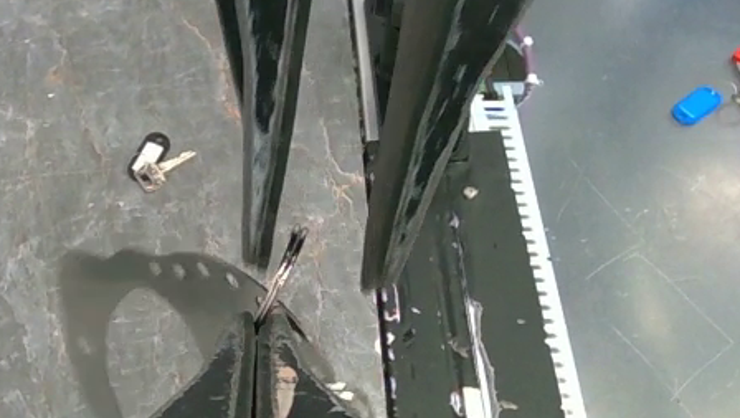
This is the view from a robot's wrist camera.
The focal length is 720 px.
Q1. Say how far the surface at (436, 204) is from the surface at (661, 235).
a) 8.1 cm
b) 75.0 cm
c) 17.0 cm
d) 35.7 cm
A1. c)

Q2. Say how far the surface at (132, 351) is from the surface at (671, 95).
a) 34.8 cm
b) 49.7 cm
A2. b)

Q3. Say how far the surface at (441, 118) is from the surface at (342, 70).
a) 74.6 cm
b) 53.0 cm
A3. b)

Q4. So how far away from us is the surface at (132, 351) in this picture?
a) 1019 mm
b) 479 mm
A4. b)

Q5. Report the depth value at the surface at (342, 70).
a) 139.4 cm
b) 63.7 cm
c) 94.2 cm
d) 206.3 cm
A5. b)

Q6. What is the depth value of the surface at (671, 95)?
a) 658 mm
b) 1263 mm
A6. a)

